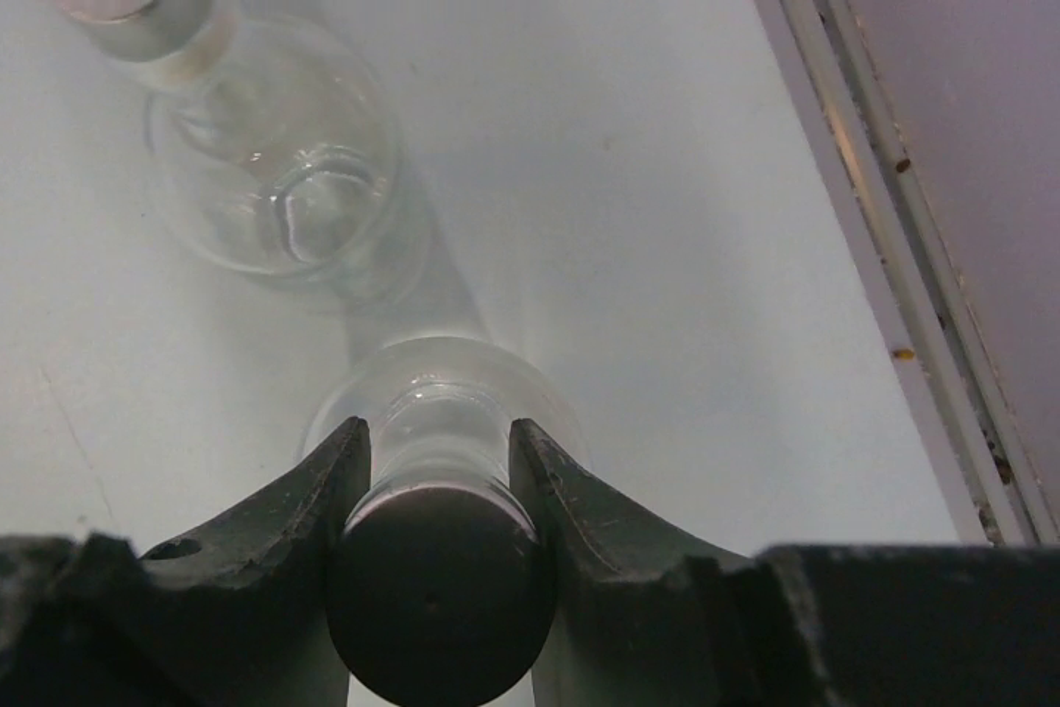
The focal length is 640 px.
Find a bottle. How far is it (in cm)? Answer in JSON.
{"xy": [273, 136], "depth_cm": 20.9}
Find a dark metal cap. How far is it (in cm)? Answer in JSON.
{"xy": [437, 573], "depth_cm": 8.4}
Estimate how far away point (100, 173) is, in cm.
36.9
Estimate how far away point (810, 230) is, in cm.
34.4
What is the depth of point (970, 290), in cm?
37.3
